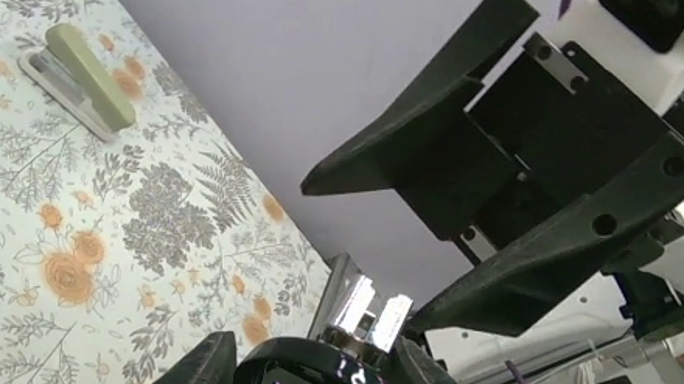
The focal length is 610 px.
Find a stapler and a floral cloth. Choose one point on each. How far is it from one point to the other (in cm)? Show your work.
Stapler: pixel (64, 67), depth ~ 55.5 cm
Floral cloth: pixel (55, 261), depth ~ 47.3 cm
Difference across the image ~ 18.2 cm
Depth difference = 55.5 - 47.3 = 8.2 cm
Total distance = sqrt(difference across the image**2 + depth difference**2) = sqrt(18.2**2 + 8.2**2) = 20.0 cm
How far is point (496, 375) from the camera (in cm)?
85.7
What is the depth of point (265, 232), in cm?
75.8
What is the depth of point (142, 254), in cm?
56.0
